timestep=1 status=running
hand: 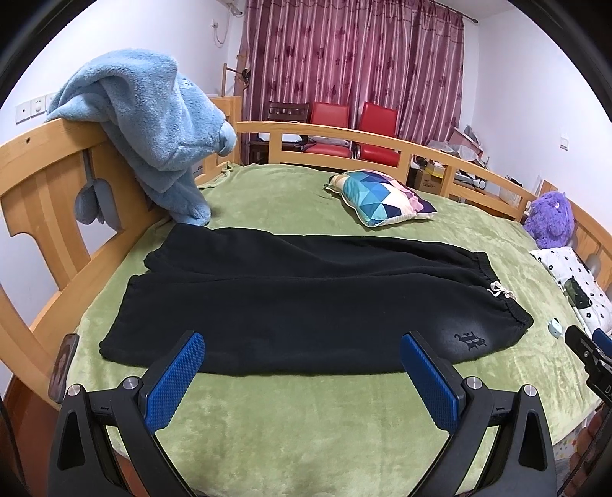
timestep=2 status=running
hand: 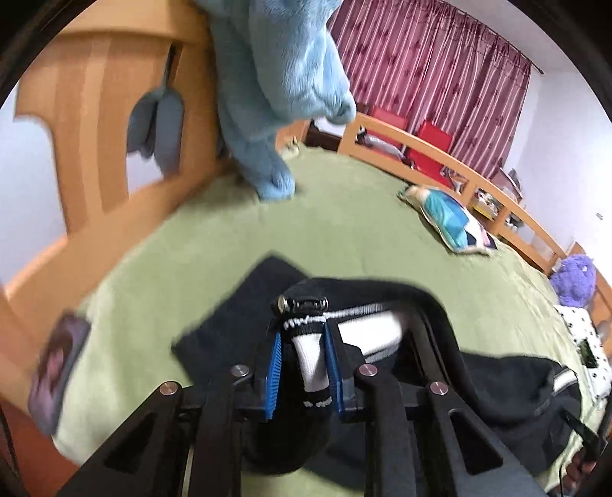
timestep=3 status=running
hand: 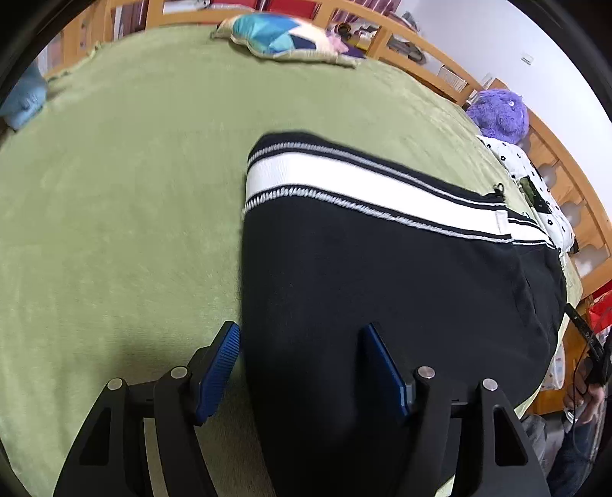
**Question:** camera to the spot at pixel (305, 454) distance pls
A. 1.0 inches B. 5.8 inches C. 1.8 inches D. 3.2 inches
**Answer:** D

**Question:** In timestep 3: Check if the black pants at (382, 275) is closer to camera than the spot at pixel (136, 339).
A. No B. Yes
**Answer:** A

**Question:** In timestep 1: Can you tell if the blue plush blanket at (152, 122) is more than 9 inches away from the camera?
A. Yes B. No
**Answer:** A

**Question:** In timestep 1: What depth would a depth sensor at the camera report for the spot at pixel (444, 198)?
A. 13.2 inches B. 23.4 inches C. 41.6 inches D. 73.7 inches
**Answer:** C

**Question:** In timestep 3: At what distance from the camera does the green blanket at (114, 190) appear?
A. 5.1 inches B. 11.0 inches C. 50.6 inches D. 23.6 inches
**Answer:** A

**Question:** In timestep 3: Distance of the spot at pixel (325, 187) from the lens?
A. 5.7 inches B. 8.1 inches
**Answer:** A

